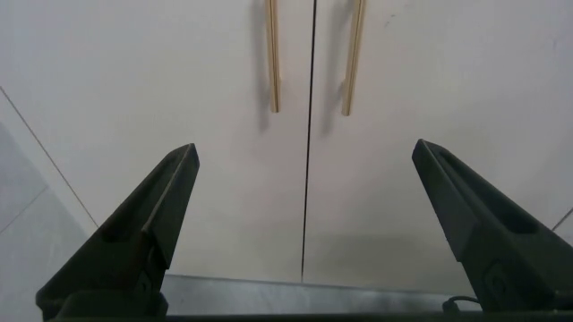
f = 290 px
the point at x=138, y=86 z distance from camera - 13.3in
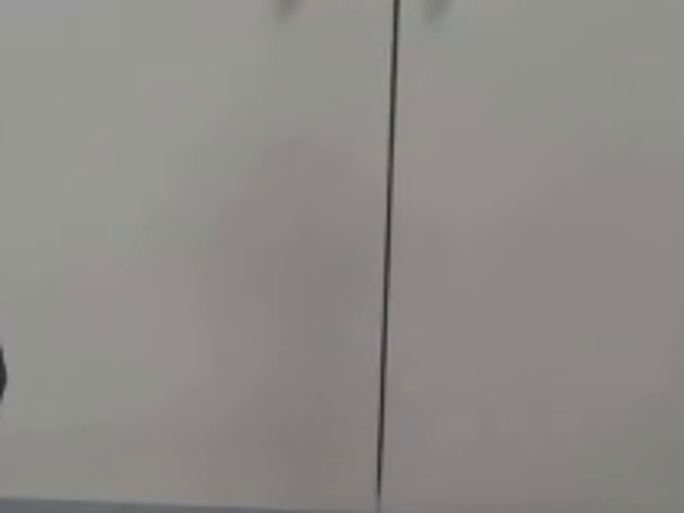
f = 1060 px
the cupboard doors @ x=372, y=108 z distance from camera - 25.5in
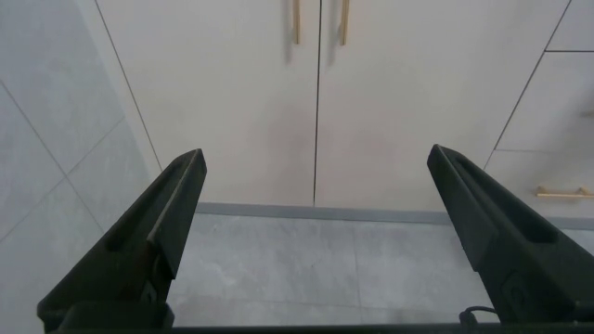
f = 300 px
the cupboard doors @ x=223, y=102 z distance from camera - 26.1in
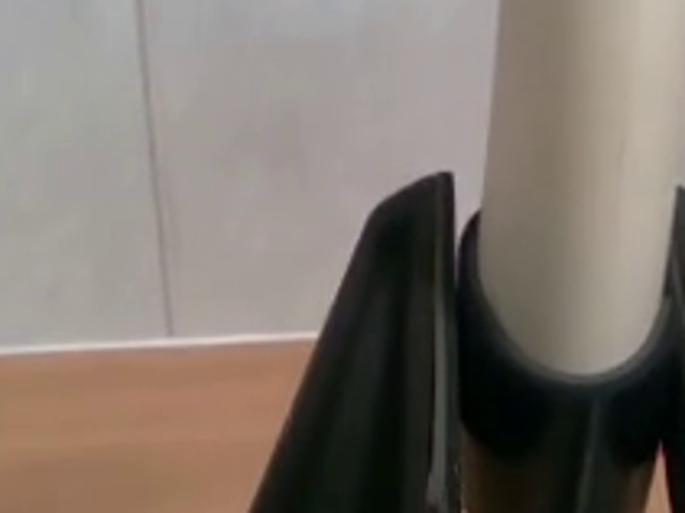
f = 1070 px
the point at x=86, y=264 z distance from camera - 24.1in
